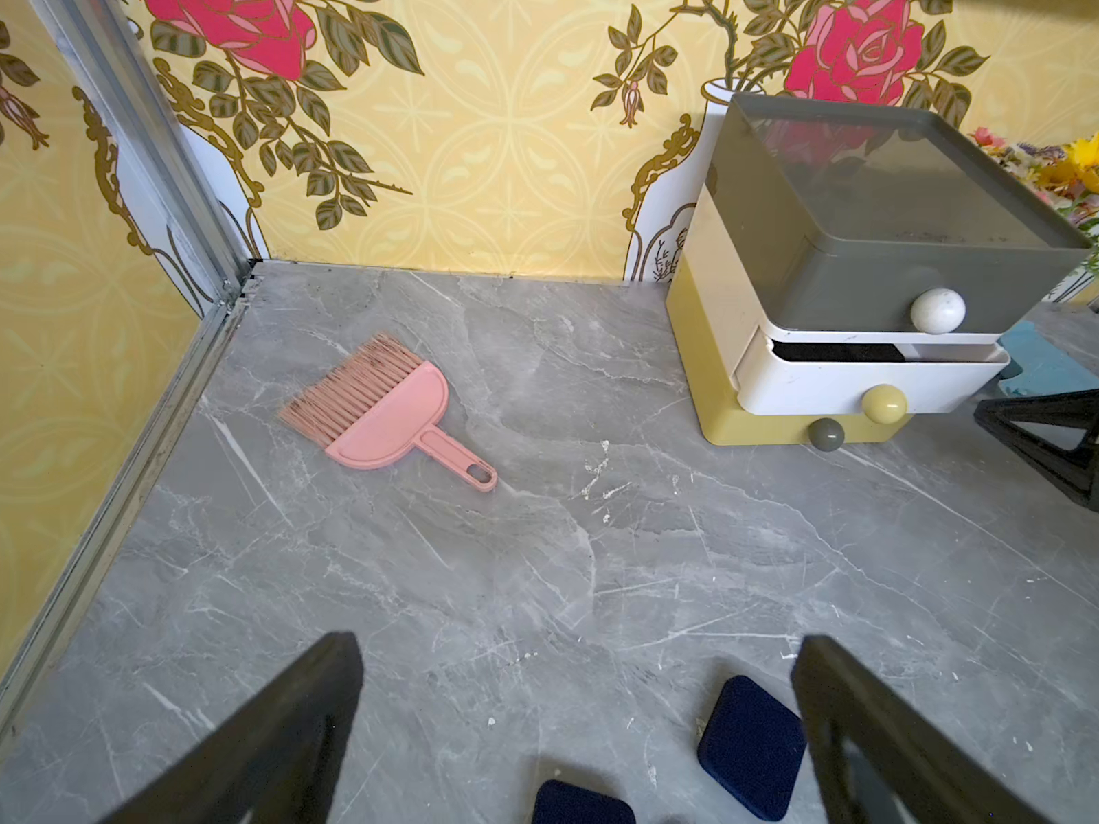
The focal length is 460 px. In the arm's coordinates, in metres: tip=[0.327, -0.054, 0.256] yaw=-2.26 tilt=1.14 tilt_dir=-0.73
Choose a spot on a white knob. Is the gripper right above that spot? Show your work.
White knob: pixel (938, 307)
Where the gripper would land: (527, 749)
Gap right in the picture ≈ 0.251 m
Gap up in the picture ≈ 0.213 m
Picture right, in the arm's axes = (cos(yaw), sin(yaw)) = (cos(-2.26), sin(-2.26)) = (-0.636, -0.772)
Picture up, in the arm's axes = (-sin(yaw), cos(yaw)) = (0.772, -0.636)
Move = gap right * picture right + gap up * picture up = 0.251 * (-0.636, -0.772) + 0.213 * (0.772, -0.636) = (0.005, -0.329) m
Target = tip + move = (0.327, -0.054) + (0.005, -0.329) = (0.332, -0.383) m
Distance to move = sqrt(0.005^2 + (-0.329)^2) = 0.329 m
Lined up (within 0.02 m)? 0.329 >= 0.02, so no
